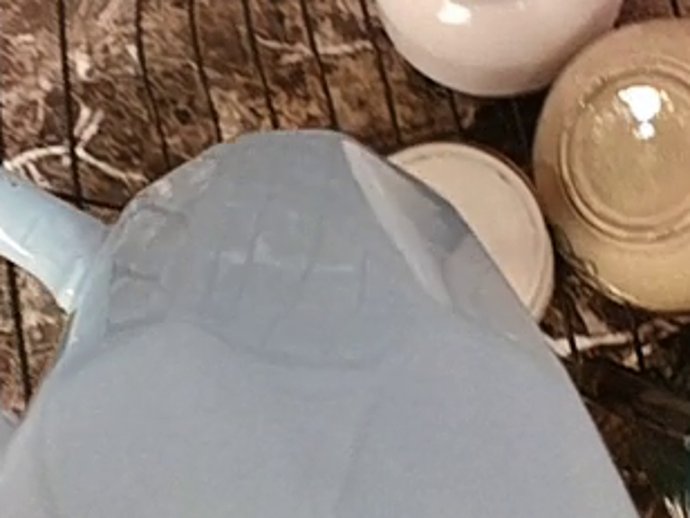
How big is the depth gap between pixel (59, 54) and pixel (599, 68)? 143 mm.
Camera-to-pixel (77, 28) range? 387 mm.
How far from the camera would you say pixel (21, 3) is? 397 mm.
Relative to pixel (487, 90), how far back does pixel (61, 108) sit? 78 mm.
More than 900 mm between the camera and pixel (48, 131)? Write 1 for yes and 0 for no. 0
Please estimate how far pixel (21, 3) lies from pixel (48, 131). 84 mm.
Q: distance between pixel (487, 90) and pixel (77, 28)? 227 mm.
